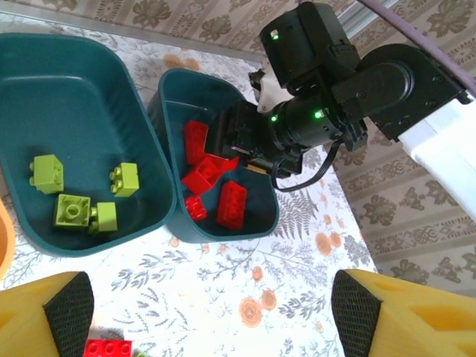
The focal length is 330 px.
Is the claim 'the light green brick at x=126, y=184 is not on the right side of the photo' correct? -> yes
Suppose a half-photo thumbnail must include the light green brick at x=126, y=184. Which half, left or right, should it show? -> left
